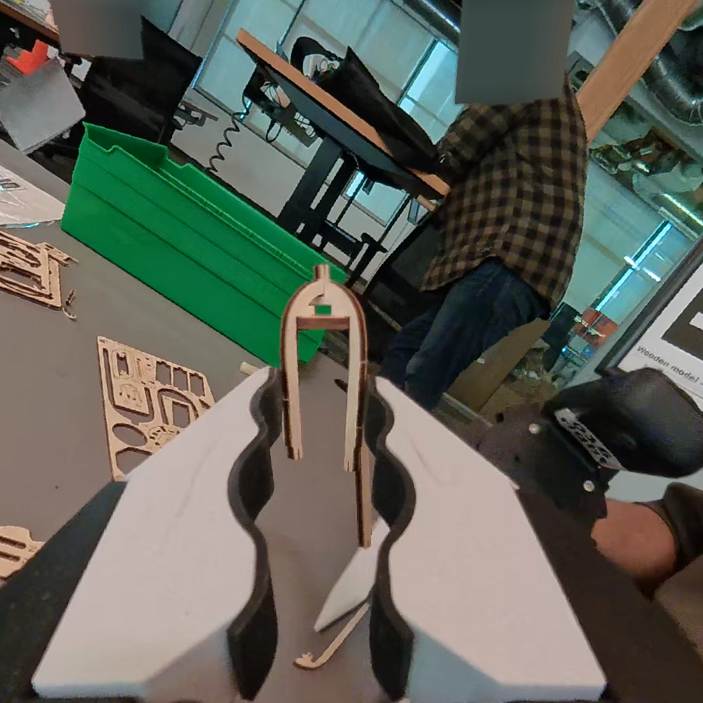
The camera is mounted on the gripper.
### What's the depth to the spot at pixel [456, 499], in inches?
3.5 in.

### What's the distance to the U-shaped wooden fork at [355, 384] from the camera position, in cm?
14.3 cm.

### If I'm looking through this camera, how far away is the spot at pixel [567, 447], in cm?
28.4 cm.

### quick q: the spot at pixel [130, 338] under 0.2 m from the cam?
No.

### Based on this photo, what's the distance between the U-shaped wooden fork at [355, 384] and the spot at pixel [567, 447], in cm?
18.6 cm.

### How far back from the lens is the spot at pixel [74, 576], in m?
0.071 m.

